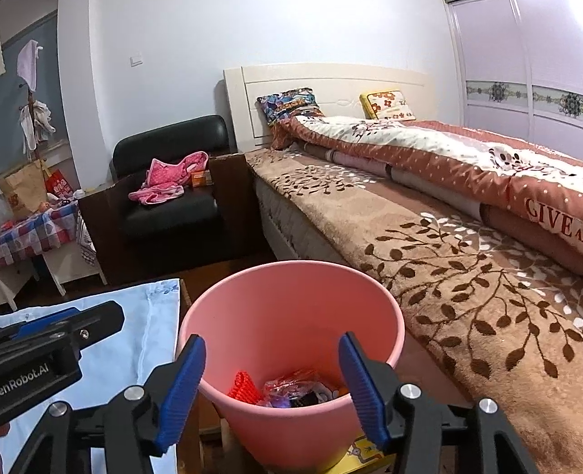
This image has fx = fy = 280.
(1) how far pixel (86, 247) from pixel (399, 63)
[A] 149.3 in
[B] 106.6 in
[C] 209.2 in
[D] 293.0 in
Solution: [B] 106.6 in
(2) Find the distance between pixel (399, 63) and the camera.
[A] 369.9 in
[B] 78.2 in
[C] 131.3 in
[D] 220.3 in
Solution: [B] 78.2 in
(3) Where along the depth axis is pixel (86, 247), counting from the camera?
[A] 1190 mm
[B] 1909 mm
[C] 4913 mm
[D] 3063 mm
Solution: [A] 1190 mm
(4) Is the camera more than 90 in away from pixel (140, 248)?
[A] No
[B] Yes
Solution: [A] No
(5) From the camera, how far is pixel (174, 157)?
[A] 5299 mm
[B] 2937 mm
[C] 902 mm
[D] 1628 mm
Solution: [D] 1628 mm
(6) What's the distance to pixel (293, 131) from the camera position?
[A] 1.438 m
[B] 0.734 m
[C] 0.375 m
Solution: [A] 1.438 m
